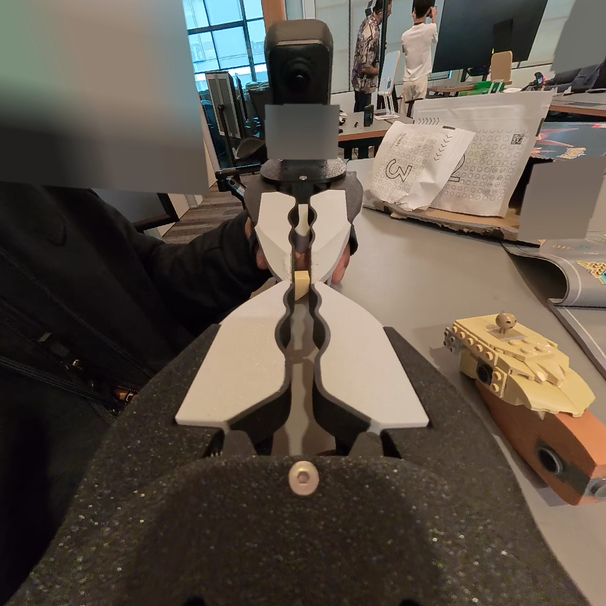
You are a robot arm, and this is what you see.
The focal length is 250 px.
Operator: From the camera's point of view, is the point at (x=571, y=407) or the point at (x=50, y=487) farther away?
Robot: Between the point at (x=50, y=487) and the point at (x=571, y=407), the more distant from the lens is the point at (x=50, y=487).
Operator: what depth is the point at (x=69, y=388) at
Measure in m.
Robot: The z-distance from the camera to the point at (x=69, y=388) is 0.175 meters.
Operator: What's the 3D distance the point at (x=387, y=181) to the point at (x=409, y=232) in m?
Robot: From the point at (x=387, y=181) to the point at (x=409, y=232) it is 0.105 meters.
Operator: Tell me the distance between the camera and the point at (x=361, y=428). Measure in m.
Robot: The picture puts the point at (x=361, y=428) at a depth of 0.065 meters.
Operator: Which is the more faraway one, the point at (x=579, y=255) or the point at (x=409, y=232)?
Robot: Of the point at (x=579, y=255) and the point at (x=409, y=232), the one sitting further away is the point at (x=409, y=232).
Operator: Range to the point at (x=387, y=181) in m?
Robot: The distance between the lens and the point at (x=387, y=181) is 0.415 meters.
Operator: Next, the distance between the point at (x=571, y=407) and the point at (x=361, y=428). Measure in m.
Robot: The segment joining the point at (x=571, y=407) and the point at (x=361, y=428) has a length of 0.127 meters.
